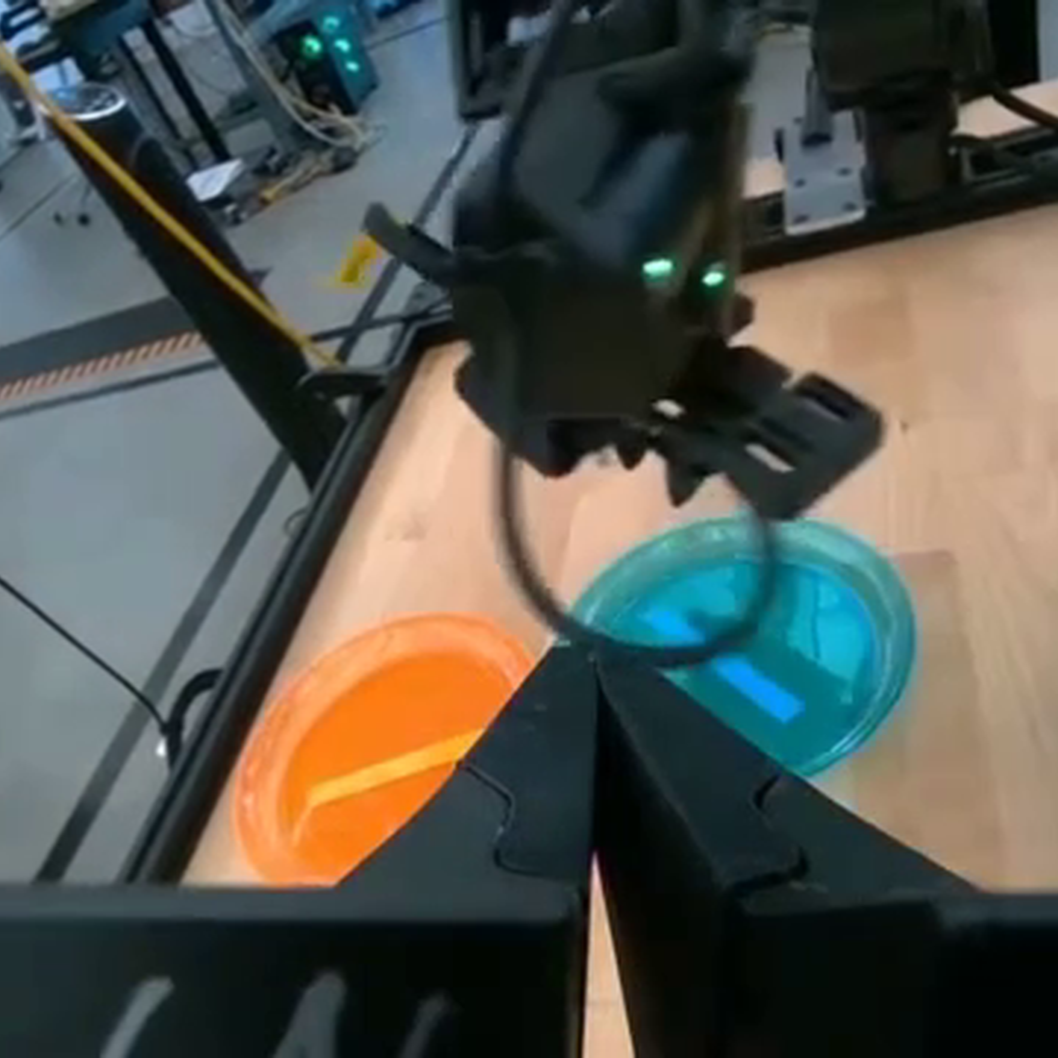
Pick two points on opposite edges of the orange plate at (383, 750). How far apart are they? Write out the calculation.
Real size ≈ 15.8 cm
Edge pixels: (245, 854), (484, 615)
Apparent size = √((484 − 245)² + (854 − 615)²) = 338 px
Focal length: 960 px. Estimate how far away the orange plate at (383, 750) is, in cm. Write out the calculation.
Depth = focal length × real size ÷ apparent size = 960 × 15.8 ÷ 338 = 44.9 cm
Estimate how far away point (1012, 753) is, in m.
0.339
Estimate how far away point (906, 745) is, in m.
0.358
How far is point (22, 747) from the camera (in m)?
2.120
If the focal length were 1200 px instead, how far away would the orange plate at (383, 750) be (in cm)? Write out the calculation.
Depth = focal length × real size ÷ apparent size = 1200 × 15.8 ÷ 338 = 56.1 cm
